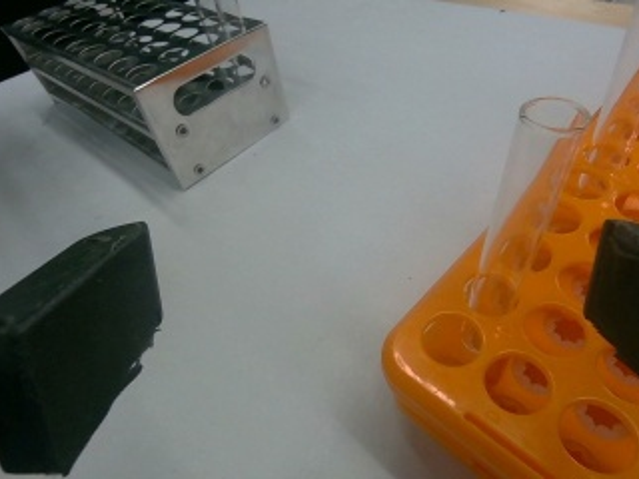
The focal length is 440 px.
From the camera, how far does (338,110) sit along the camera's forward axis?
0.333 m

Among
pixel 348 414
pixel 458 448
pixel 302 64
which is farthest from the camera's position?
pixel 302 64

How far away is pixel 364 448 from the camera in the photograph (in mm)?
163

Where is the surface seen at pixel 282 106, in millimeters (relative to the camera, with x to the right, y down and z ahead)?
(-27, -99, 326)

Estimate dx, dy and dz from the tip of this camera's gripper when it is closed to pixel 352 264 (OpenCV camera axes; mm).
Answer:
(3, 7, 115)

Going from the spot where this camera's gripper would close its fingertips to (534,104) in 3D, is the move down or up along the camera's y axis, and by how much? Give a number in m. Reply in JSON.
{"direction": "up", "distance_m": 0.038}

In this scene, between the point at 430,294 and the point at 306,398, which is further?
the point at 306,398

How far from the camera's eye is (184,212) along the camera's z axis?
11.14 inches

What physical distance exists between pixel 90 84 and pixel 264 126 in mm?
126

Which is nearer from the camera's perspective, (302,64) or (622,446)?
(622,446)

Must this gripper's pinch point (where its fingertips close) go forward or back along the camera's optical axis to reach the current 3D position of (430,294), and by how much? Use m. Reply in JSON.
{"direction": "forward", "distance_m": 0.036}

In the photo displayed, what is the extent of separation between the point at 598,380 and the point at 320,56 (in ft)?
1.193

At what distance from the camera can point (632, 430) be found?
10.8 centimetres

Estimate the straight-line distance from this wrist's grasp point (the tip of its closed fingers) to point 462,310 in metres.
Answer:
0.047

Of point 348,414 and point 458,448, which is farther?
point 348,414

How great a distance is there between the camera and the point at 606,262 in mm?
75

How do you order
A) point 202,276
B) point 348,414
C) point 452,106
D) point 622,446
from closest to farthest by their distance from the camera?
point 622,446 → point 348,414 → point 202,276 → point 452,106

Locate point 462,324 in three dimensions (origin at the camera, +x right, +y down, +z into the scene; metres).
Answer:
(0.047, 0.028, 0.140)

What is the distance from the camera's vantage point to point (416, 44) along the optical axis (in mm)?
387

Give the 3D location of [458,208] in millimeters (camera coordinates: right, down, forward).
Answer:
(78, -17, 240)

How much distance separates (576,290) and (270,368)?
0.417 ft

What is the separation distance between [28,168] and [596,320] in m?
0.406

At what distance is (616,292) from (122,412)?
0.642 feet

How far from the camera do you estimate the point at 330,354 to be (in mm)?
194

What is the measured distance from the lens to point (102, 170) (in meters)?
0.337

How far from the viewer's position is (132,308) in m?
0.078
